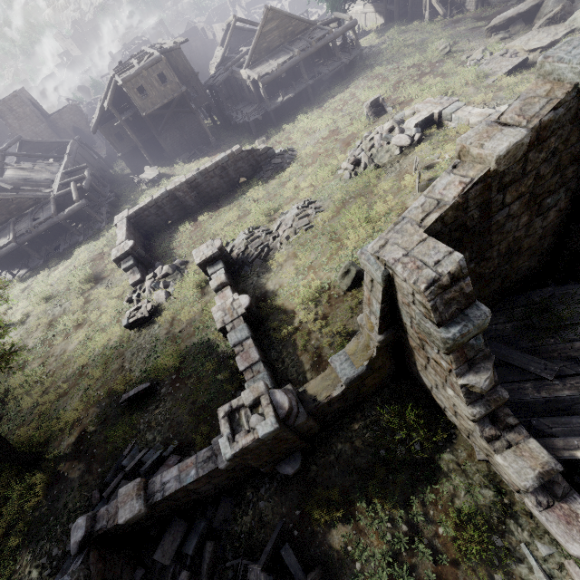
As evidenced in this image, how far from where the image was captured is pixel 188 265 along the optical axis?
1803 cm

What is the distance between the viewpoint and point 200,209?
74.6 feet

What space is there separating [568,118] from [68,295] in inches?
983

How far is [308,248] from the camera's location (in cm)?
1414

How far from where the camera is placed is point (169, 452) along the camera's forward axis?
980cm

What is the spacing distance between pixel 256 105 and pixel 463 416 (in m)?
33.1

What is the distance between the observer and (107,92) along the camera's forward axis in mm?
30109

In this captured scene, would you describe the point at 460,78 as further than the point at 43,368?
Yes

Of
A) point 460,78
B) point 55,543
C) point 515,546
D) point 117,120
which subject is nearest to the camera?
point 515,546

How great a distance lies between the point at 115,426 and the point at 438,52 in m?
32.5

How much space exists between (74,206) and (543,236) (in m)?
31.5

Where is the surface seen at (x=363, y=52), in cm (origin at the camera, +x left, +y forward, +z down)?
(-833, 3269, -2681)

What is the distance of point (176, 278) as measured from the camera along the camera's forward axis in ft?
56.6

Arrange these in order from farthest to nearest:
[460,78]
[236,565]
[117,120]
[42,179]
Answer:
1. [117,120]
2. [42,179]
3. [460,78]
4. [236,565]

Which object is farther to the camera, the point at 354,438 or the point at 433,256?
the point at 354,438

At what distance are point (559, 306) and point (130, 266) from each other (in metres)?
19.9

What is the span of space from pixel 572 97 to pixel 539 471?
6116 millimetres

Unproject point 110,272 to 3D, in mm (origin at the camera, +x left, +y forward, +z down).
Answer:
(13056, 21047, -1283)

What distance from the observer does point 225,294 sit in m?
12.3

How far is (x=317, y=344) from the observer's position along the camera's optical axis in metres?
10.4

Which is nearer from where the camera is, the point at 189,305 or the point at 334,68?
the point at 189,305

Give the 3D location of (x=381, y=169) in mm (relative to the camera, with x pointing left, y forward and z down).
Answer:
(-4679, 14898, -6215)

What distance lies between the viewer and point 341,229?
1347 cm
